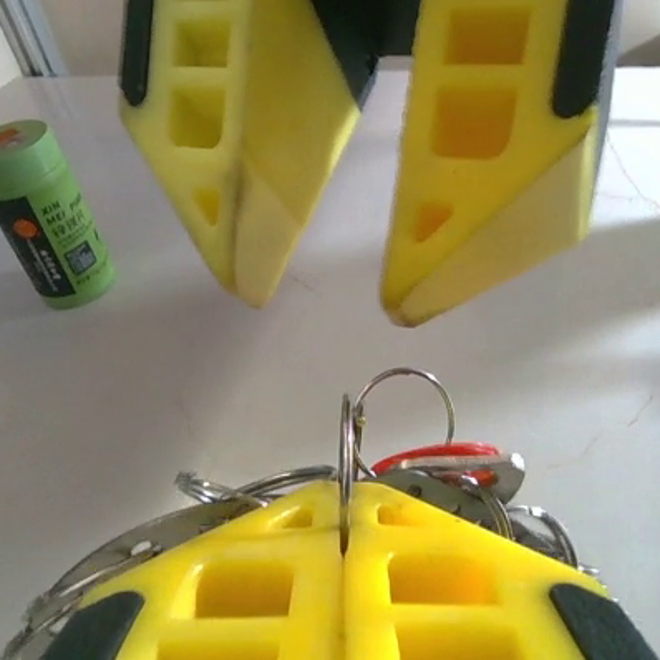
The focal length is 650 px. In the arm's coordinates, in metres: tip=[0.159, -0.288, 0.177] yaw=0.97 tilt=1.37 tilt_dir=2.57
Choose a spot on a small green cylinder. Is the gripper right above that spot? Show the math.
Small green cylinder: at (45, 213)
Spot straight below the gripper: below the image
Gap right in the image ≈ -0.181 m
Gap up in the image ≈ 0.261 m
Image right, in the arm's axes = (cos(yaw), sin(yaw)) = (cos(0.97), sin(0.97)) = (0.565, 0.825)
Image up, in the arm's axes = (-sin(yaw), cos(yaw)) = (-0.825, 0.565)
Move = gap right * image right + gap up * image up = -0.181 * (0.565, 0.825) + 0.261 * (-0.825, 0.565) = (-0.318, -0.002) m
New position = tip + move = (0.159, -0.288) + (-0.318, -0.002) = (-0.159, -0.290) m
Distance to move = sqrt((-0.318)^2 + (-0.002)^2) = 0.318 m
Lined up (within 0.02 m)? 0.318 >= 0.02, so no
